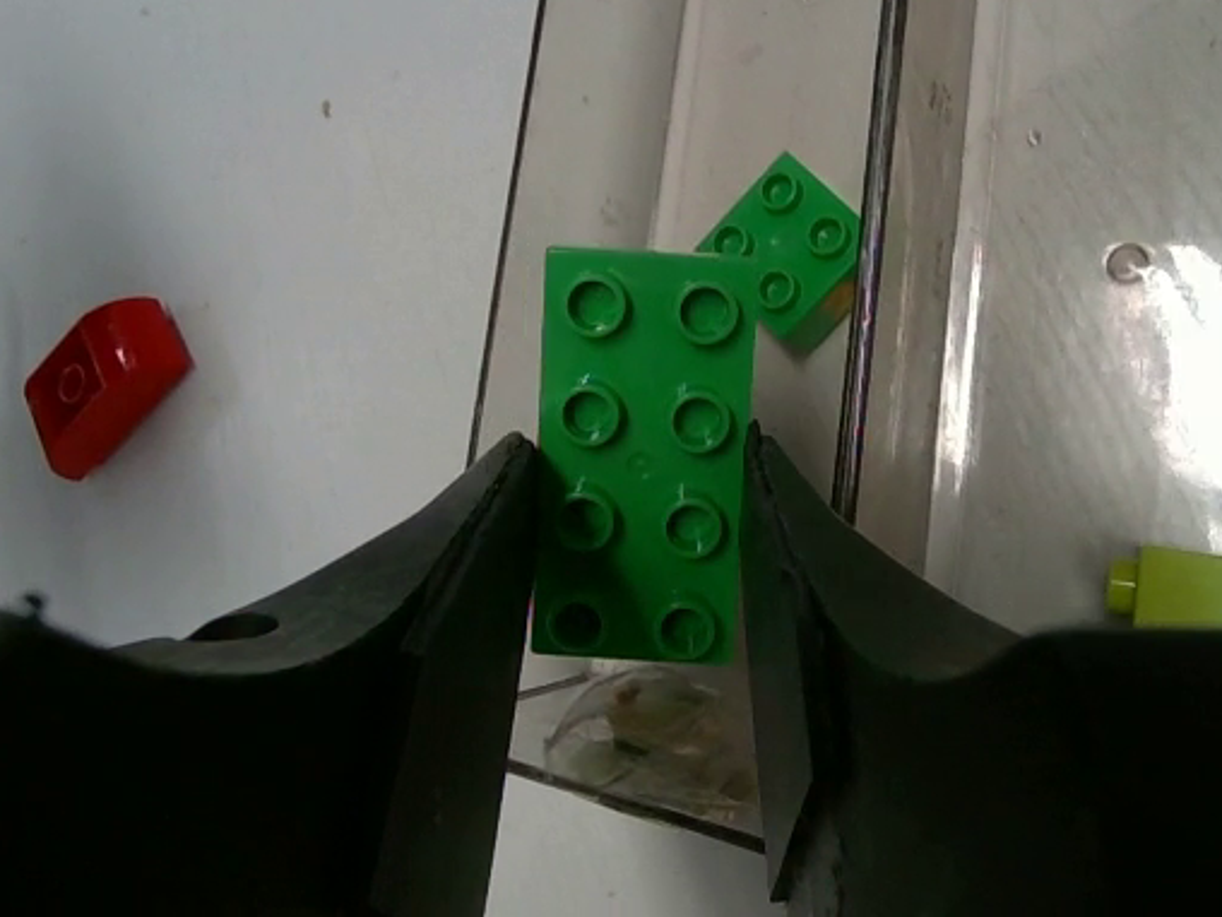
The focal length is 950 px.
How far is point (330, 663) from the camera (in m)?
0.064
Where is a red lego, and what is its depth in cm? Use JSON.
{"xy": [116, 364], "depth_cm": 30.7}
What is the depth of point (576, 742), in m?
0.179
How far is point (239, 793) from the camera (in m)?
0.054
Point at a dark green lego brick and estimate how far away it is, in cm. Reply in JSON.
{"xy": [645, 333], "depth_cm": 13.9}
